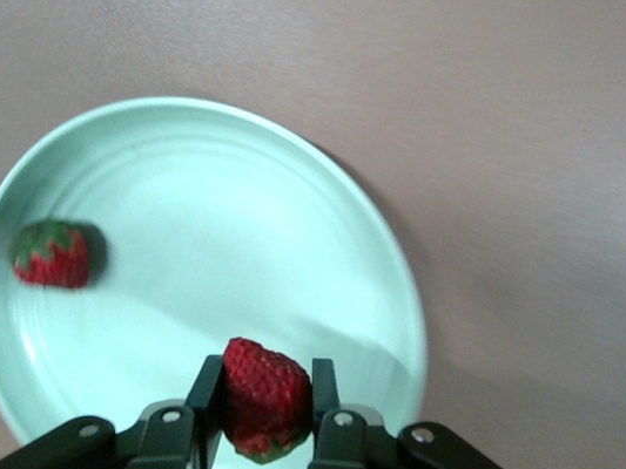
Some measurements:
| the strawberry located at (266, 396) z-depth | 13.7 centimetres |
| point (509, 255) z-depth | 18.3 centimetres |
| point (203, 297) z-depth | 20.1 centimetres |
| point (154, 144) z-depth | 18.5 centimetres |
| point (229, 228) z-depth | 19.3 centimetres |
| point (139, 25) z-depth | 18.5 centimetres |
